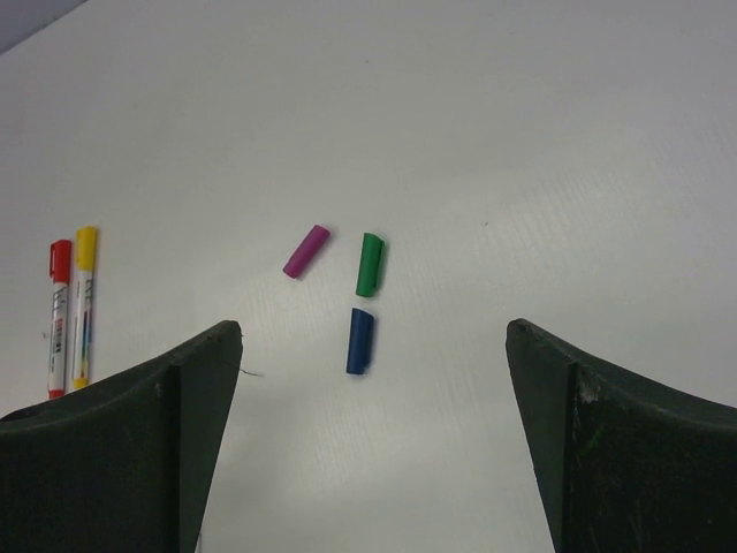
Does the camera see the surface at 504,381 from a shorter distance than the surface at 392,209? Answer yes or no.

Yes.

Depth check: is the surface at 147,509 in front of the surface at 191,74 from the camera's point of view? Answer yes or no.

Yes.

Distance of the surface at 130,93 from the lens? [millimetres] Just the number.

432

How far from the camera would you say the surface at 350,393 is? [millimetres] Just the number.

288

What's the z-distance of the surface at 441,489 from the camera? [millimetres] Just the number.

256

